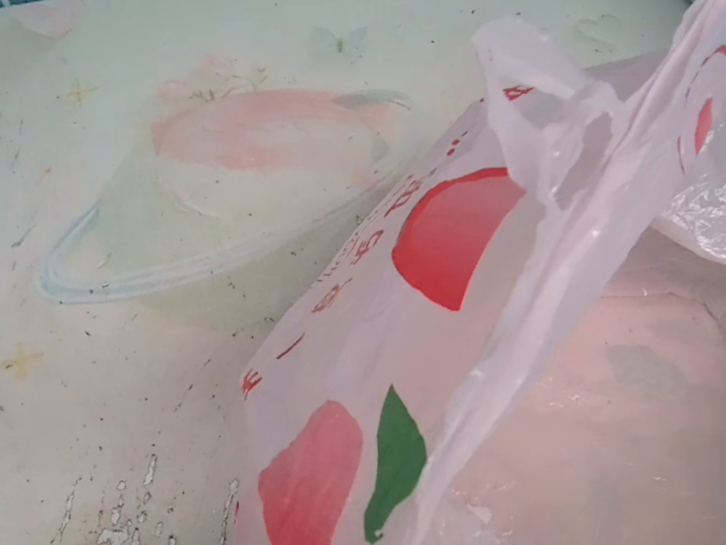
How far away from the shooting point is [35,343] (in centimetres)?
37.8

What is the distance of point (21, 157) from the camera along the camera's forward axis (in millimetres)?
470

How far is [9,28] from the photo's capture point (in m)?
0.556

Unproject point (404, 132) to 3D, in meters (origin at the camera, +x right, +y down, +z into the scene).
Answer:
(0.028, -0.083, 0.473)

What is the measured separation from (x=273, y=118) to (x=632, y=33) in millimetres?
278

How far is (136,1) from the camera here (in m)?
0.565

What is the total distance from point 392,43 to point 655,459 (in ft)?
1.133

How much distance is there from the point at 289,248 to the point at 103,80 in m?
0.210

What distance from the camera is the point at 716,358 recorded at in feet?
1.141

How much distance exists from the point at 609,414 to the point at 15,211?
0.387m

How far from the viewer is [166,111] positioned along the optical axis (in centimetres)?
48.9

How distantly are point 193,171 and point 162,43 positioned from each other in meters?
0.131

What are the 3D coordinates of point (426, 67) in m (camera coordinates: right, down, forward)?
(0.046, -0.132, 0.514)

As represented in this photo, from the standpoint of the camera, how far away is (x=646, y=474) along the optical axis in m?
0.318

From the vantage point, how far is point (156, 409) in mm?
350

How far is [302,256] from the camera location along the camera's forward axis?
40.9cm

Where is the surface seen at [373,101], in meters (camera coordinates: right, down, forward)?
(0.007, -0.106, 0.492)

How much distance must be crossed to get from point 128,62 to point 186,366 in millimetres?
256
